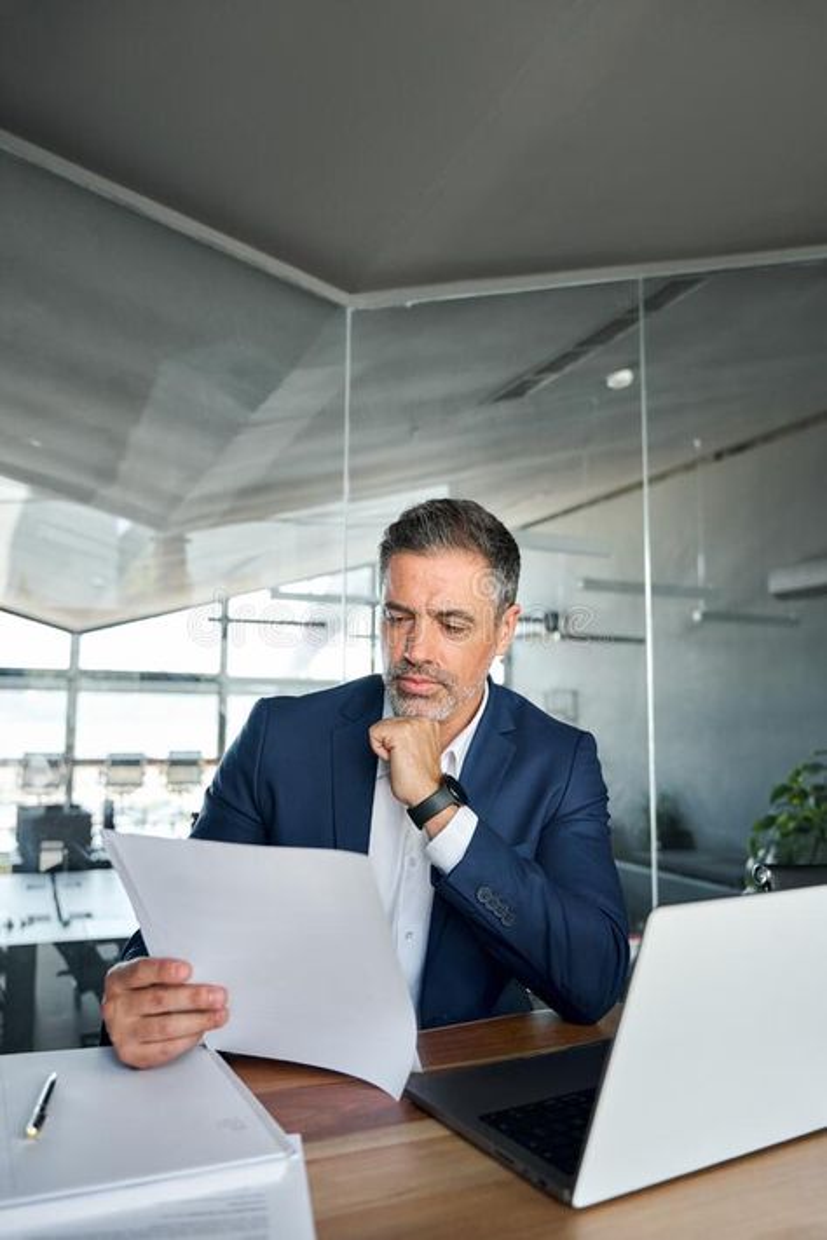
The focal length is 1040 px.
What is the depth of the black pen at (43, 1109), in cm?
96.0
